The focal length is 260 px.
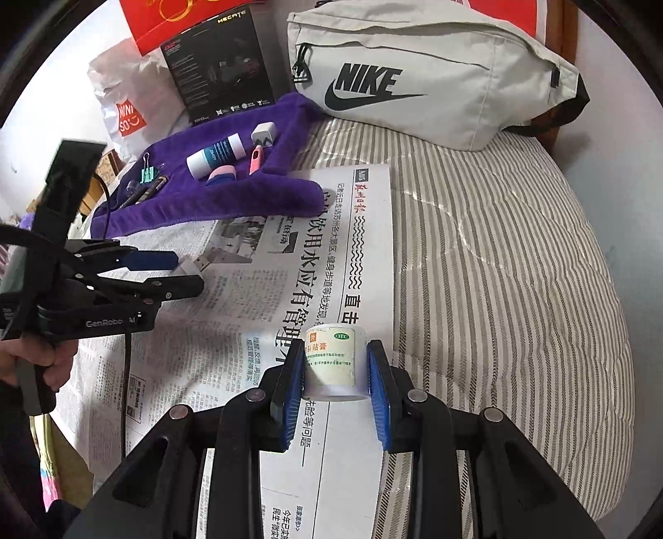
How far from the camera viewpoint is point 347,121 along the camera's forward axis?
1.060 feet

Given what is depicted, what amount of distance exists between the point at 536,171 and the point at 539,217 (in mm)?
103

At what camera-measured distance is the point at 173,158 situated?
13.93 inches

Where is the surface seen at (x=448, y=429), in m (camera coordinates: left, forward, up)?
(-0.033, 0.061, -0.043)

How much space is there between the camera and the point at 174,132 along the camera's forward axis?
1.366 feet

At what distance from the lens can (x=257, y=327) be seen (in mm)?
163

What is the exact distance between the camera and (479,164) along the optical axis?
0.25 metres

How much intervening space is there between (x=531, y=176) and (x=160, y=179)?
1.717 feet

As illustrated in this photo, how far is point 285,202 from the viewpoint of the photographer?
0.704 ft

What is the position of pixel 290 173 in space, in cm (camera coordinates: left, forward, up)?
(5.1, 26.3, 12.1)

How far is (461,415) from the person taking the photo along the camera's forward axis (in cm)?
7.2

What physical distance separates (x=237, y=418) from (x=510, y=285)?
0.650ft

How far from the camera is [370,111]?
27.7 centimetres

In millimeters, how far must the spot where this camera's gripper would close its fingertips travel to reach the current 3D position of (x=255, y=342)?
61

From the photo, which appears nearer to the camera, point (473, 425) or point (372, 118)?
point (473, 425)

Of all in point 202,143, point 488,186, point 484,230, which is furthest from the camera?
point 202,143

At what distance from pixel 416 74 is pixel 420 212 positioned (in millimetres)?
171

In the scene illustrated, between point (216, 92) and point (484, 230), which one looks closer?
point (484, 230)

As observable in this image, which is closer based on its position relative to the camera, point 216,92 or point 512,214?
point 512,214

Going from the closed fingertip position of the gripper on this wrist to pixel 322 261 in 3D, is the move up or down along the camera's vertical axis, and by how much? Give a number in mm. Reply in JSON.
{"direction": "up", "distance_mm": 52}

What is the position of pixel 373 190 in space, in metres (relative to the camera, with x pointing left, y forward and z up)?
(-0.033, 0.219, 0.083)

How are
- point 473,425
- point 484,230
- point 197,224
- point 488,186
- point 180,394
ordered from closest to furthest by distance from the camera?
point 473,425, point 180,394, point 484,230, point 488,186, point 197,224

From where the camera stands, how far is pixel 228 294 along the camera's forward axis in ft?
0.63

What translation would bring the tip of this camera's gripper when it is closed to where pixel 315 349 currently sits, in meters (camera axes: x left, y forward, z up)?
(0.010, -0.025, 0.008)

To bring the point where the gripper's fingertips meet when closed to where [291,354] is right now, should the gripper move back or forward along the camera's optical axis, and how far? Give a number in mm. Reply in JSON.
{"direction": "back", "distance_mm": 27}

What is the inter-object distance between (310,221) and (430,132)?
0.633 ft

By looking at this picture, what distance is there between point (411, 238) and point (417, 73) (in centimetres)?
20.0
